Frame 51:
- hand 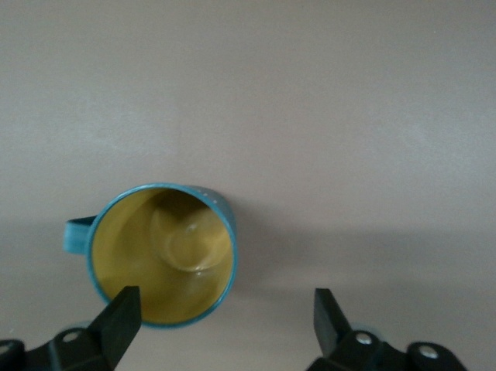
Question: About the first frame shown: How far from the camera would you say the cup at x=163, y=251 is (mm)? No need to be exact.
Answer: 261

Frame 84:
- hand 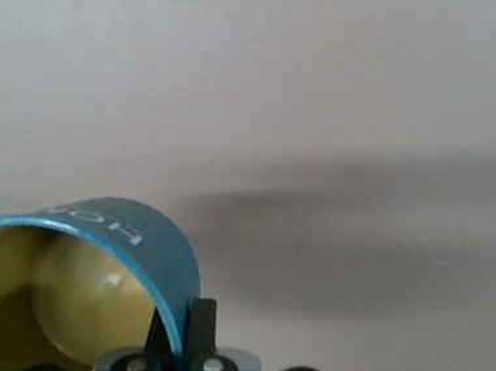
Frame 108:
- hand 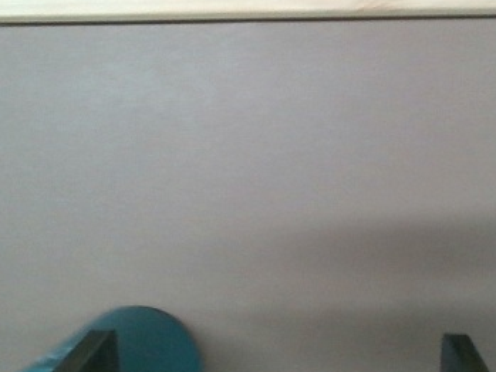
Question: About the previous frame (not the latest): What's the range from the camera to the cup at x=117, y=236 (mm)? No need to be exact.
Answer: 142

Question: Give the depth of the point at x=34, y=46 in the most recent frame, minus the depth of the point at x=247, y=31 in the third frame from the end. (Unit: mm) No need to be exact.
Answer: 81

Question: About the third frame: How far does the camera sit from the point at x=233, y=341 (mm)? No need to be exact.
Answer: 334

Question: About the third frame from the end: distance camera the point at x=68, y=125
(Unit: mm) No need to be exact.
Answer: 259

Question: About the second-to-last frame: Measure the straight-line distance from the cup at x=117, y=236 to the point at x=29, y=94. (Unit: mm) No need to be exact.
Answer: 230

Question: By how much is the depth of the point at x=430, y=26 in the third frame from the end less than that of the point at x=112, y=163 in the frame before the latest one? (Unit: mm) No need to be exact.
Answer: 84

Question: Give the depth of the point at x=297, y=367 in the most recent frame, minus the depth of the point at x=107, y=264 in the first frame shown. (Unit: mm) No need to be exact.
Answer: 143

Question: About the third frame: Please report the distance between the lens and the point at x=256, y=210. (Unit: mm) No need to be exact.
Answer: 325

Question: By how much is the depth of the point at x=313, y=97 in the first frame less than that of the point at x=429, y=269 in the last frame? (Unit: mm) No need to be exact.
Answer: 55

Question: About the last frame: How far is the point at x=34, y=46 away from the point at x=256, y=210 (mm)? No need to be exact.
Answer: 163

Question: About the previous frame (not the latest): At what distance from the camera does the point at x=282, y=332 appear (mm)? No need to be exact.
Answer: 366

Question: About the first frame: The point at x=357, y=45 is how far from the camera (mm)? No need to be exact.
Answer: 256

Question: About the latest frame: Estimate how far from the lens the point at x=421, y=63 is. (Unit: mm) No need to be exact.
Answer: 302

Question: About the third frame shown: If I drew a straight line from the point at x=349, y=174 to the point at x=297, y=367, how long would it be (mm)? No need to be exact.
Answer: 118

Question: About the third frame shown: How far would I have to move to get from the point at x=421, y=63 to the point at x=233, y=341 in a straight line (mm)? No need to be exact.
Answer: 196

